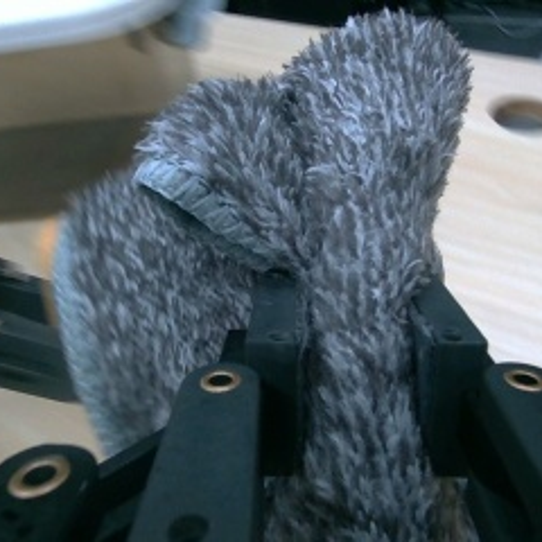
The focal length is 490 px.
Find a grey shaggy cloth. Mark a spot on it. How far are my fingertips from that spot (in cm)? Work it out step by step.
Where the fingertips would meet: pixel (340, 308), depth ~ 11.2 cm
Grey shaggy cloth: pixel (287, 175), depth ~ 9.4 cm
Forward = object depth - fingertip depth = 9.4 - 11.2 = -1.8 cm
Right of the fingertips ~ -1.1 cm
Down from the fingertips ~ -2.7 cm
Total distance = sqrt(forward**2 + right**2 + down**2) = sqrt((-1.8)**2 + (-1.1)**2 + (-2.7)**2) = 3.4 cm
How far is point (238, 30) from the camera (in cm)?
50.9
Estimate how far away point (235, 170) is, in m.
0.091
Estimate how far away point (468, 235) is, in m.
0.288
